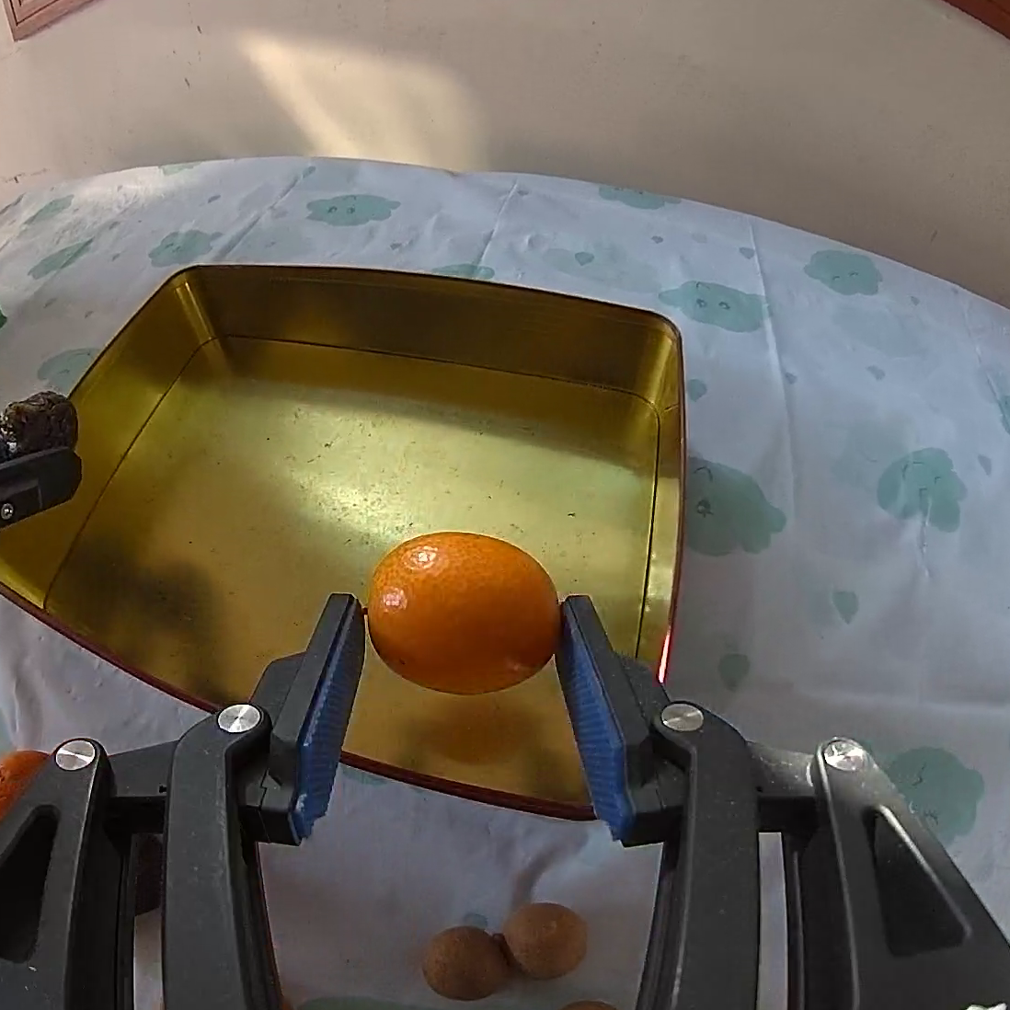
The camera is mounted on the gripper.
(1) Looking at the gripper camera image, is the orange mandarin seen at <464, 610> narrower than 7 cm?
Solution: Yes
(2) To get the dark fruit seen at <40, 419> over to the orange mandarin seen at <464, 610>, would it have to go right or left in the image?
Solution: Right
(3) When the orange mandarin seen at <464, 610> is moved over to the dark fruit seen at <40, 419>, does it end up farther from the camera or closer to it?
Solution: Farther
